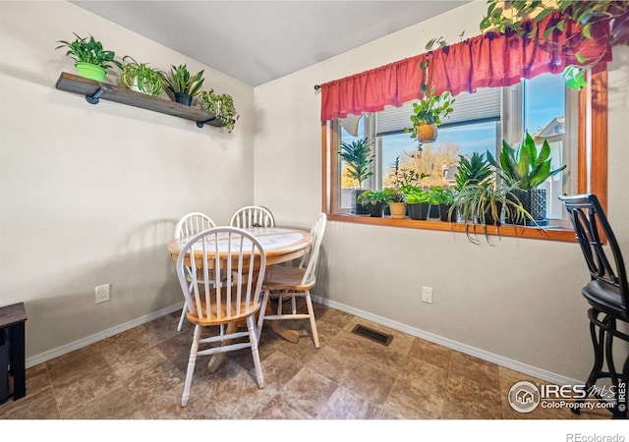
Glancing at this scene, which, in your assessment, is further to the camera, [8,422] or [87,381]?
[87,381]

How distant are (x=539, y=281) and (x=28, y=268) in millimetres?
3160

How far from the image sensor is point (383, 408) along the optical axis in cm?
126

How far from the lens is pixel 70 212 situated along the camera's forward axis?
168cm

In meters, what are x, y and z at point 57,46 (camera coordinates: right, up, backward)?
(-1.70, 1.15, -1.60)

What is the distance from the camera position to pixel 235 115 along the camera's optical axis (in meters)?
2.66

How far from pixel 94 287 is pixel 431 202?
2.60 metres

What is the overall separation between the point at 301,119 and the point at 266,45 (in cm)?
68

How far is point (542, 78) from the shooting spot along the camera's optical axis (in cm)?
156

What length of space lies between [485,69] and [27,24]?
9.45 ft

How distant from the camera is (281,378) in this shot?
4.76 feet

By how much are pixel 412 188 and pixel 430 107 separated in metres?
0.60

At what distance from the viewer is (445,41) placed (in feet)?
5.65

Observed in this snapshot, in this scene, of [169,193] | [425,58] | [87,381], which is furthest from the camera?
[169,193]

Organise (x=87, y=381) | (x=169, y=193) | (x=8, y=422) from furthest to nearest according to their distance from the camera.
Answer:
(x=169, y=193) > (x=87, y=381) > (x=8, y=422)

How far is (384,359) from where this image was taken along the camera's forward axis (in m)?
1.64

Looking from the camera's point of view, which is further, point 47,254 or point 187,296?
point 47,254

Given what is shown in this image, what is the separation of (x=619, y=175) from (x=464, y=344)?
4.27ft

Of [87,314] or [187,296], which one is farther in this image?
[87,314]

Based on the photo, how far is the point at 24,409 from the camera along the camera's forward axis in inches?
48.2

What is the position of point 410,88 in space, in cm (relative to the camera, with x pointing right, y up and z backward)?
(73, 101, -184)

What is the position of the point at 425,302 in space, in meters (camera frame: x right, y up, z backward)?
(0.85, -0.62, -1.86)

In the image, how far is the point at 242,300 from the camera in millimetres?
1482
